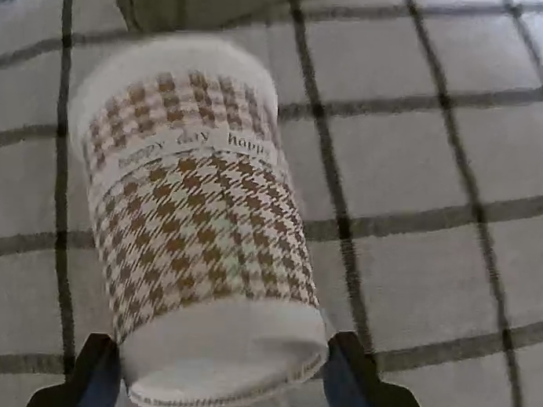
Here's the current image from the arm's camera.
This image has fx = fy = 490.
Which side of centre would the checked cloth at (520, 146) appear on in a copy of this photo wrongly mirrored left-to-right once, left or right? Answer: Left.
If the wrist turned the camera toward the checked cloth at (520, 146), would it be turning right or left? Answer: Right.
